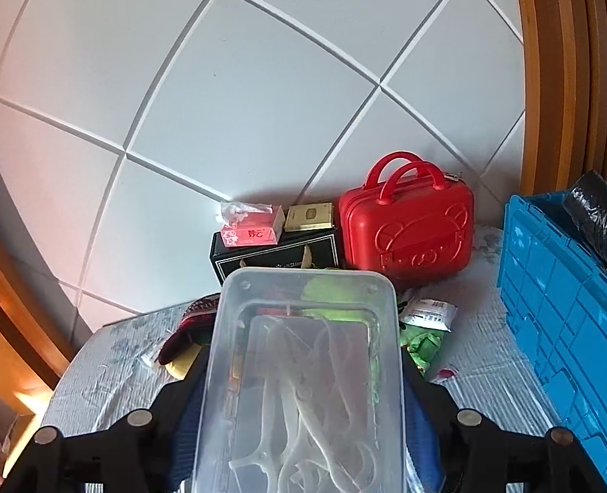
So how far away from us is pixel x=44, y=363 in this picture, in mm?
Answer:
Close to 764 mm.
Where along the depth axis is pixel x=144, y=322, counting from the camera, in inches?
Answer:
That's 33.6 in.
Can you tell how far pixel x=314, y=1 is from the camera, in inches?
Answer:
Roughly 23.2 in from the viewpoint.
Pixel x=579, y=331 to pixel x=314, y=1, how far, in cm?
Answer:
~76.8 cm
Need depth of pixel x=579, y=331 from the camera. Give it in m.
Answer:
Approximately 0.317 m.
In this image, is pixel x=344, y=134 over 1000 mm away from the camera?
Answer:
No
